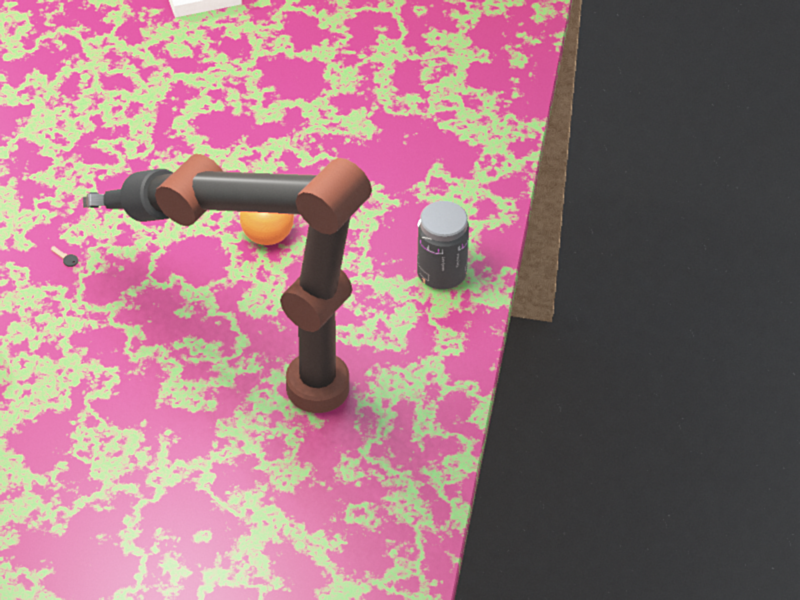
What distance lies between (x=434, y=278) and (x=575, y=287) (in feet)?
3.783

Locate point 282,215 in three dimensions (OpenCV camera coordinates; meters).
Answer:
(-0.163, -0.117, 3.773)

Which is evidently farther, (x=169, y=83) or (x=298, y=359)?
(x=169, y=83)

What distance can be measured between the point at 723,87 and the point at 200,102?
1.512 meters

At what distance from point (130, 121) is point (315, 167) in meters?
0.285

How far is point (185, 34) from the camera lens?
408.1cm

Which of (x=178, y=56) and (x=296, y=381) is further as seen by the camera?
(x=178, y=56)

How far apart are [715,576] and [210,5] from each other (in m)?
1.263

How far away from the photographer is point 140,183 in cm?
353.2

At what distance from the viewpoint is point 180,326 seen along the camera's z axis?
3.720 meters

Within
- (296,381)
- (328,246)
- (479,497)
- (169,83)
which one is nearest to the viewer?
(328,246)

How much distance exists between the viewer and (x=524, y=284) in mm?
4751

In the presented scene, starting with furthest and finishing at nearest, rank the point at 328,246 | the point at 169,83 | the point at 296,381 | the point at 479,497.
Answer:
the point at 479,497, the point at 169,83, the point at 296,381, the point at 328,246

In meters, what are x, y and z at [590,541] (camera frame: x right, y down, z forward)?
(0.317, 0.401, 4.515)

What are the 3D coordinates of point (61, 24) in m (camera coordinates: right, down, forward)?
(-0.510, -0.415, 4.091)

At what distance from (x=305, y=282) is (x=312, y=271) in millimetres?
32

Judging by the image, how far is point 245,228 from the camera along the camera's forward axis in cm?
378.2

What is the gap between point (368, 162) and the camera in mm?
3919

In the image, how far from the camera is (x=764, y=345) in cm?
478.8

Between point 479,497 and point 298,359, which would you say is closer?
point 298,359

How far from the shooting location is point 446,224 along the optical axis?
12.106 feet

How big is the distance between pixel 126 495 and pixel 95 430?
0.116 meters

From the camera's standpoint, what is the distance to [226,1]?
4.109 metres
